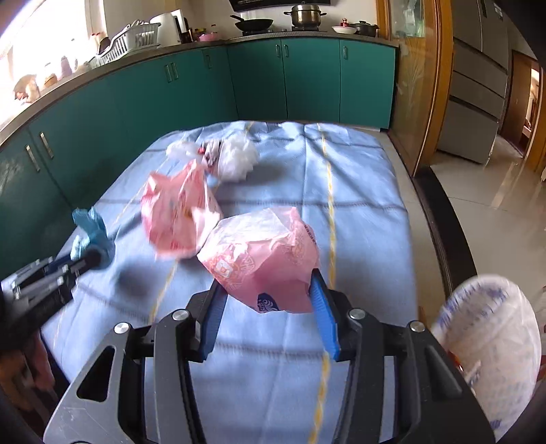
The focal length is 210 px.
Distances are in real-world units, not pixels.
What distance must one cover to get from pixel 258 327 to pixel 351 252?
112 mm

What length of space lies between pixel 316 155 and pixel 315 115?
4.704ft

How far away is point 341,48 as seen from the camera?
1.047 meters

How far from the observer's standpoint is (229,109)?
1451 mm

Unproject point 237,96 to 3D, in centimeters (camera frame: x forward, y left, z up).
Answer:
(149.7, 27.3, 102.4)

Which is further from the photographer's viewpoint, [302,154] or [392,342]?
[302,154]

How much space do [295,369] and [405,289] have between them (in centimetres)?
11.8

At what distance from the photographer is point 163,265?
205 millimetres

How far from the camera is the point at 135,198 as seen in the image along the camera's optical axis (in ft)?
0.990

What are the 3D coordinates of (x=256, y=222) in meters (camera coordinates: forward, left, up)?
(0.119, 0.008, -0.001)

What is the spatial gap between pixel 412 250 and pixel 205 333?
0.207 meters

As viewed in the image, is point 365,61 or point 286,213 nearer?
point 286,213

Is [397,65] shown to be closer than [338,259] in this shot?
No

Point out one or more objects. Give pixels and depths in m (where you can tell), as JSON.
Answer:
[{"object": "pink packet", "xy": [262, 260], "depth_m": 0.103}, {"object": "white sack", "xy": [494, 348]}]

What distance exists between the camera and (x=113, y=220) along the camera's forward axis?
0.886 ft

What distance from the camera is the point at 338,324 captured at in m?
0.070

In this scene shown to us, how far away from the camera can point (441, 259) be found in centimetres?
66.6

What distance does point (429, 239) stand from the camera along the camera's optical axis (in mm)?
750
